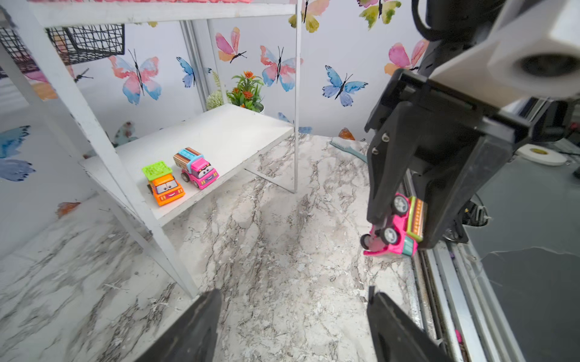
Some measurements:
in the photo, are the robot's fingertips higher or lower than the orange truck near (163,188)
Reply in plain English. The robot's fingertips are lower in the photo.
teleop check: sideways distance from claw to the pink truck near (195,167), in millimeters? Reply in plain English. The horizontal offset in the image from the tool tip to the pink truck near (195,167) is 118mm to the left.
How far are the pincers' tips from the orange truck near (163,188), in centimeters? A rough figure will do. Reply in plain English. From the fingertips, the distance to the orange truck near (163,188) comes to 20cm.
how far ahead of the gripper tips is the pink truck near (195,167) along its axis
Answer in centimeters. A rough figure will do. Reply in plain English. Depth-wise, along the approach, the pink truck near (195,167) lies in front of the fingers by 17cm.
